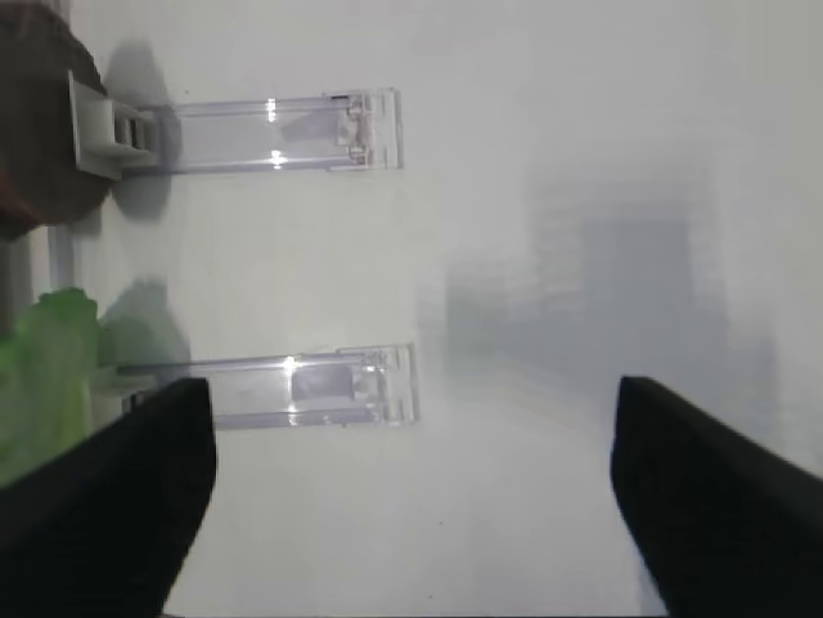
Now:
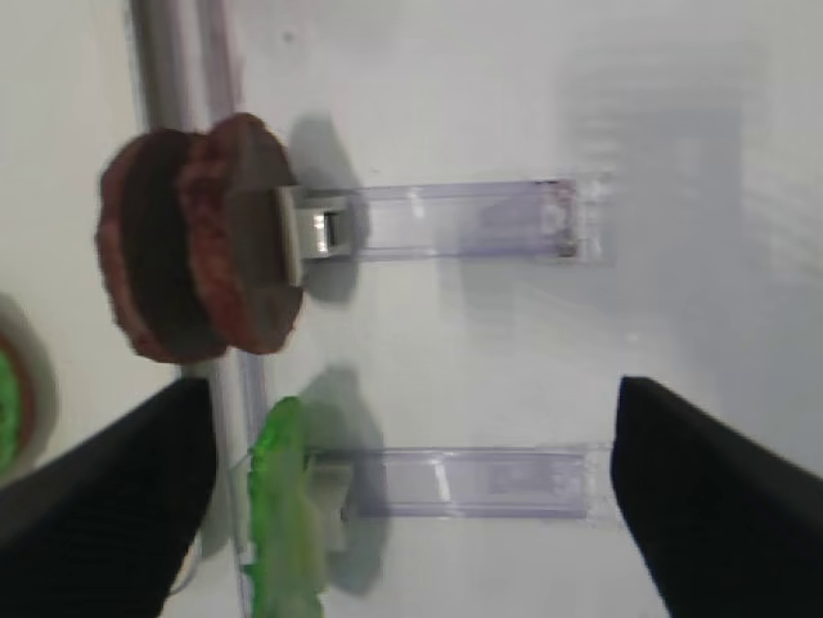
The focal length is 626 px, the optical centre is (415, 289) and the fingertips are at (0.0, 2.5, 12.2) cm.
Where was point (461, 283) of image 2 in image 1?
[266, 198]
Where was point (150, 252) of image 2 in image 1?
out of view
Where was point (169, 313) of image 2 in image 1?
out of view
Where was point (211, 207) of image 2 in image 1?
out of view
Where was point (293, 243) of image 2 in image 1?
[74, 129]
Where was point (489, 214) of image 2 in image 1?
[290, 129]
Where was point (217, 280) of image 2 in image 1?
out of view
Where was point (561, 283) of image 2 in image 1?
[355, 192]
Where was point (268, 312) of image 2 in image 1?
[40, 178]
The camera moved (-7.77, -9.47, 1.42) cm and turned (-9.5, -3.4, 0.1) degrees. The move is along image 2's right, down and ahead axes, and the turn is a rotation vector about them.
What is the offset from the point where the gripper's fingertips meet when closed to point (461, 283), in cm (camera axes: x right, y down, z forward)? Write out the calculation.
In image 1: (266, 198)
Lens distortion: small
Corrected for the turn = (266, 198) rotated by (9.5, 3.4, -0.1) degrees = (300, 90)
Shift in y = 90 − 283 = -193 px
Pixels from centre = 90 − 289 = -199 px
Depth = (focal length × move down − pixels from centre × move ahead) ÷ shift = (626 × (-9.47) − (-199) × 1.42) ÷ (-193) = (-5928.22 − (-282.58)) ÷ (-193) = -5645.64 ÷ (-193) = 29.3 cm
Right of the camera = (x − centre x) × depth ÷ focal length = (461 − 415) × 29.3 ÷ 626 = 2.2 cm
Down from the camera = (y − centre y) × depth ÷ focal length = (283 − 289) × 29.3 ÷ 626 = -0.3 cm
From the fingertips = (right, down, depth) − fingertips = (2.2, -0.3, 29.3) − (0.0, 2.5, 12.2) = (2.2, -2.8, 17.1) cm
Between the fingers? no
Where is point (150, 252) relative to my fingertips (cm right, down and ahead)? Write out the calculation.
In image 1: out of view, so can't triangulate
Estimated depth ≈ 21.6 cm
Right of the camera = (x − centre x) × depth ÷ focal length = (150 − 415) × 21.6 ÷ 626 = -9.1 cm
Down from the camera = (y − centre y) × depth ÷ focal length = (252 − 289) × 21.6 ÷ 626 = -1.3 cm
From the fingertips = (right, down, depth) − fingertips = (-9.1, -1.3, 21.6) − (0.0, 2.5, 12.2) = (-9.1, -3.8, 9.4) cm
Between the fingers? no
